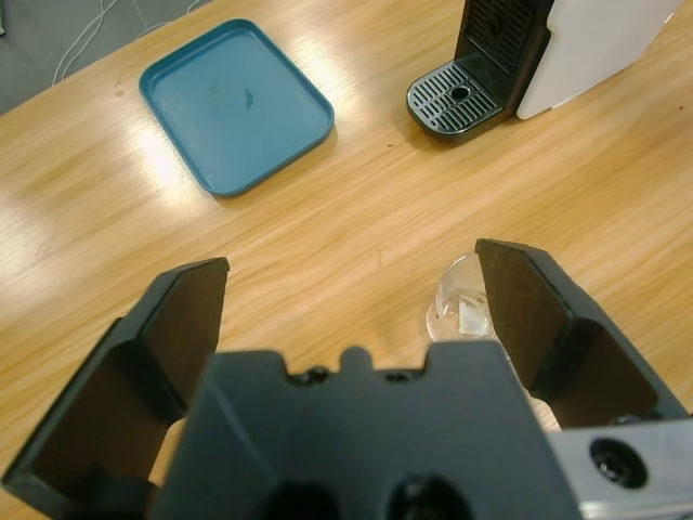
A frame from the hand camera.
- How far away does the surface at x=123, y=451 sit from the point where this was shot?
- around 0.069 metres
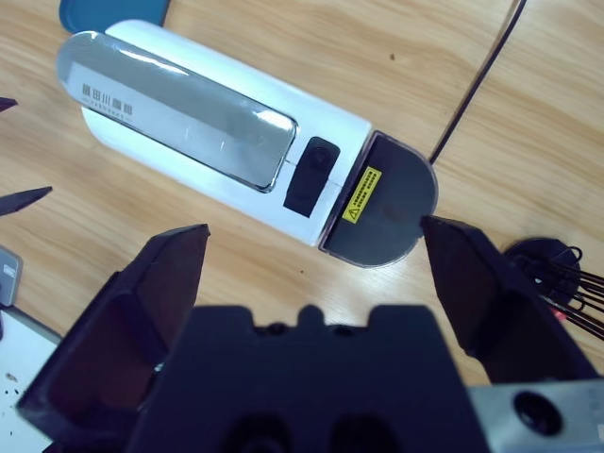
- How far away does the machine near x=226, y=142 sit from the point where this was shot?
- around 0.178 metres
